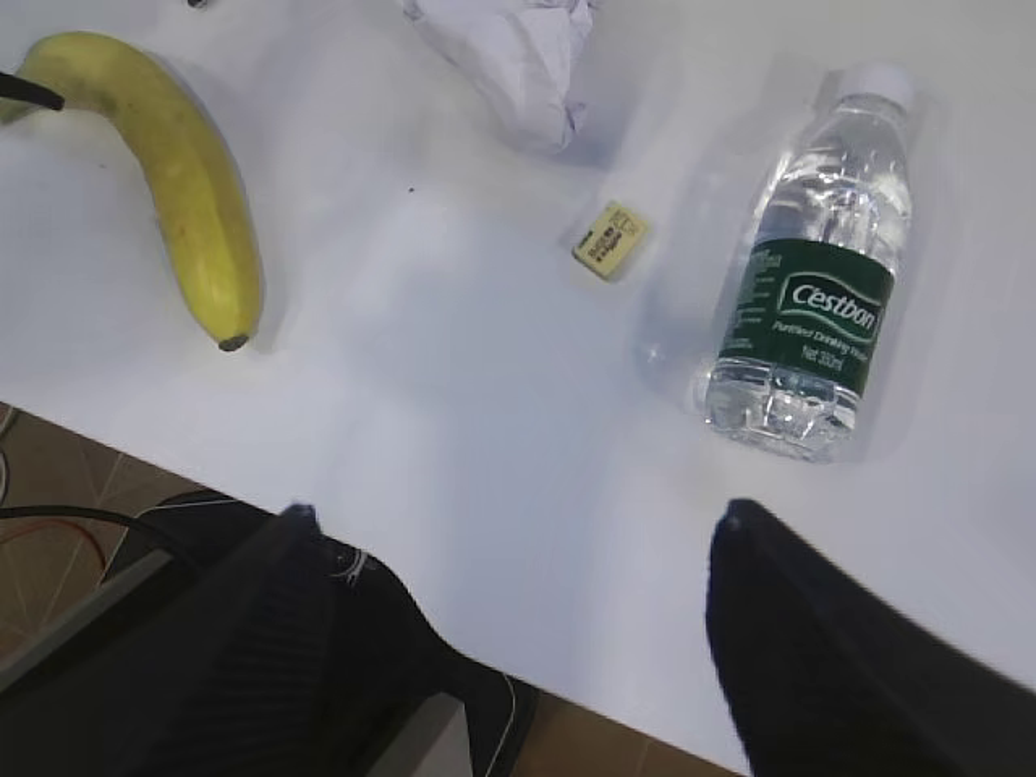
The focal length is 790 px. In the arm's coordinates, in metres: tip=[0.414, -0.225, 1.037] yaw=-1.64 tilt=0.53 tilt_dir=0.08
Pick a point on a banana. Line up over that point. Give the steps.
Banana: pixel (102, 76)
Spot straight below the gripper: (551, 463)
Offset right in the image ≈ -0.210 m
Offset up in the image ≈ 0.185 m
Image right, in the arm's axes = (cos(yaw), sin(yaw)) = (cos(-1.64), sin(-1.64)) = (-0.069, -0.998)
Image up, in the arm's axes = (-sin(yaw), cos(yaw)) = (0.998, -0.069)
Move = offset right × image right + offset up × image up = -0.210 × (-0.069, -0.998) + 0.185 × (0.998, -0.069) = (0.199, 0.197) m
New position = tip + move = (0.414, -0.225) + (0.199, 0.197) = (0.613, -0.028) m
Distance to move = √(0.199² + 0.197²) = 0.280 m
Lined up before moving (within 0.02 m)? 0.280 ≥ 0.02, so no
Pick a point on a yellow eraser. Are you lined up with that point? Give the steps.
Yellow eraser: pixel (617, 233)
Spot straight below the gripper: (551, 463)
Offset right in the image ≈ 0.033 m
Offset up in the image ≈ 0.107 m
Image right, in the arm's axes = (cos(yaw), sin(yaw)) = (cos(-1.64), sin(-1.64)) = (-0.069, -0.998)
Image up, in the arm's axes = (-sin(yaw), cos(yaw)) = (0.998, -0.069)
Move = offset right × image right + offset up × image up = 0.033 × (-0.069, -0.998) + 0.107 × (0.998, -0.069) = (0.105, -0.040) m
New position = tip + move = (0.414, -0.225) + (0.105, -0.040) = (0.519, -0.265) m
Distance to move = √(0.105² + (-0.040)²) = 0.112 m
Lined up (within 0.02 m)? 0.112 ≥ 0.02, so no
